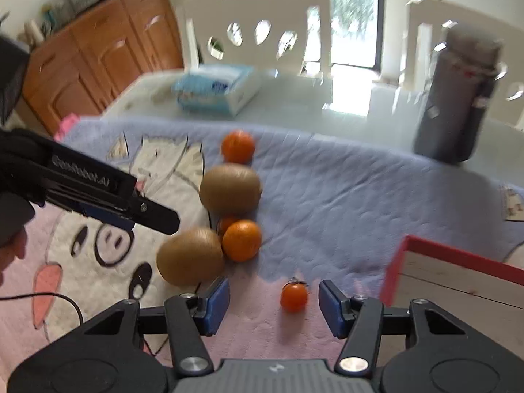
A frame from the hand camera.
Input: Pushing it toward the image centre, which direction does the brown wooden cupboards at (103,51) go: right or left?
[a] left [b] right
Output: [b]
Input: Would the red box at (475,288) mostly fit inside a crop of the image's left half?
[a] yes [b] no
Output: [b]
